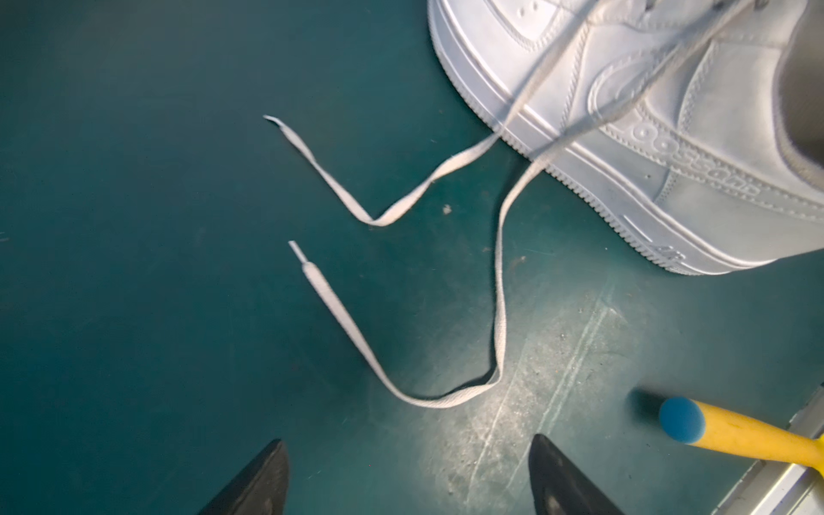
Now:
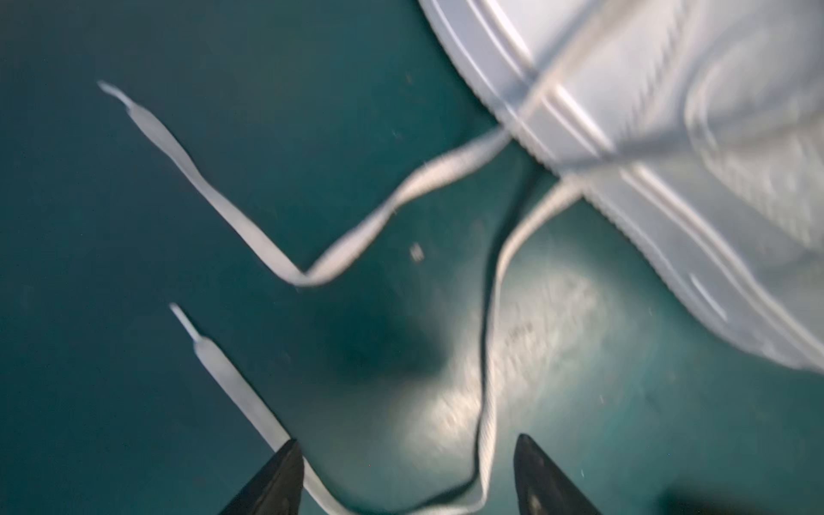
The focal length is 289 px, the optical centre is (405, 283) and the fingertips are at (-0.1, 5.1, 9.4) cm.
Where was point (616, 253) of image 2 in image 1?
[576, 212]
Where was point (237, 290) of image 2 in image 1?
[332, 231]
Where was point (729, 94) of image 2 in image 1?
[604, 95]
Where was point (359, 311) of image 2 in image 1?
[410, 245]
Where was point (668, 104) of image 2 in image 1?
[580, 104]
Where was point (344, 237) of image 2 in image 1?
[400, 200]
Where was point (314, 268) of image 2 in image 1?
[382, 216]
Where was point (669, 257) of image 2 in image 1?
[607, 204]
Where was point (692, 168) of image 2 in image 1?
[597, 134]
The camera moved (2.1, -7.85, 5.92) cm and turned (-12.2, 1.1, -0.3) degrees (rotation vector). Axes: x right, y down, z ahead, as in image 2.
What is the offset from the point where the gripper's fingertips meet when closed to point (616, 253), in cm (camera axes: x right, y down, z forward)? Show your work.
In image 1: (576, 212)
Lens distortion: small
Corrected for the turn = (576, 212) rotated by (12.2, -1.1, 0.3) degrees = (582, 144)
Shift in y = 144 - 253 = -109 px
Pixels from centre = 144 - 283 = -139 px
Depth = (focal length · move down - pixels from centre · move ahead) / shift = (289 · (-7.85) - (-139) · 5.92) / (-109) = (-2268.65 - (-822.88)) / (-109) = -1445.77 / (-109) = 13.3 cm
Right of the camera = (x - centre x) · depth / focal length = (616 - 405) · 13.3 / 289 = 9.7 cm
Down from the camera = (y - centre y) · depth / focal length = (253 - 283) · 13.3 / 289 = -1.4 cm
Offset = (right, down, depth) - fingertips = (9.7, -1.4, 13.3) - (-0.1, 5.1, 9.4) = (9.8, -6.5, 3.9) cm
Between the fingers? no
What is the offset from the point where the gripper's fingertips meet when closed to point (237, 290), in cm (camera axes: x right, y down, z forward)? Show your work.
In image 1: (332, 231)
Lens distortion: small
Corrected for the turn = (332, 231) rotated by (12.2, -1.1, 0.3) degrees = (322, 163)
Shift in y = 163 - 290 = -127 px
Pixels from centre = 163 - 283 = -120 px
Depth = (focal length · move down - pixels from centre · move ahead) / shift = (289 · (-7.85) - (-120) · 5.92) / (-127) = (-2268.65 - (-710.4)) / (-127) = -1558.25 / (-127) = 12.3 cm
Right of the camera = (x - centre x) · depth / focal length = (237 - 405) · 12.3 / 289 = -7.2 cm
Down from the camera = (y - centre y) · depth / focal length = (290 - 283) · 12.3 / 289 = 0.3 cm
Offset = (right, down, depth) - fingertips = (-7.2, 0.3, 12.3) - (-0.1, 5.1, 9.4) = (-7.1, -4.8, 2.9) cm
Between the fingers? no
